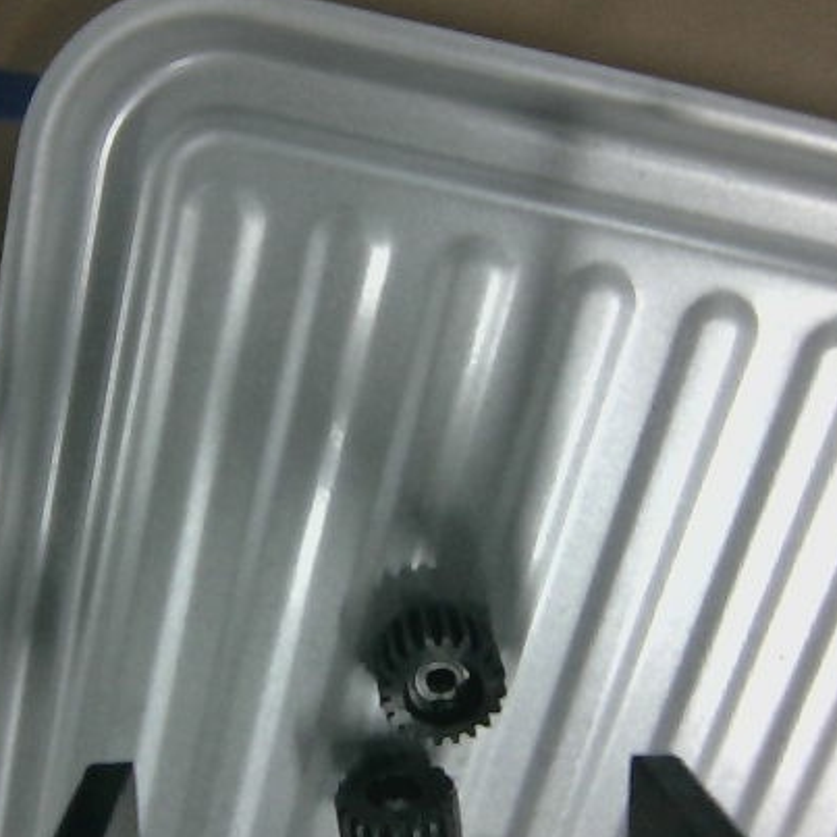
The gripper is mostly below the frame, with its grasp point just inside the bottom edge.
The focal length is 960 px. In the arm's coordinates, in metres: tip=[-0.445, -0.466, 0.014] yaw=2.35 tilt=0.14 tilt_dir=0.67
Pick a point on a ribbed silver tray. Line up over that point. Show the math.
Ribbed silver tray: pixel (370, 295)
Spot straight below the gripper: (375, 750)
Offset right in the picture ~ -0.001 m
Offset up in the picture ~ 0.082 m
Picture right, in the arm's axes = (cos(yaw), sin(yaw)) = (cos(2.35), sin(2.35)) = (-0.703, 0.711)
Picture up, in the arm's axes = (-sin(yaw), cos(yaw)) = (-0.711, -0.703)
Move = offset right * picture right + offset up * picture up = -0.001 * (-0.703, 0.711) + 0.082 * (-0.711, -0.703) = (-0.058, -0.058) m
New position = tip + move = (-0.445, -0.466) + (-0.058, -0.058) = (-0.503, -0.524) m
Distance to move = sqrt((-0.058)**2 + (-0.058)**2) = 0.082 m
Lined up to begin with (within 0.02 m)? 0.082 >= 0.02, so no
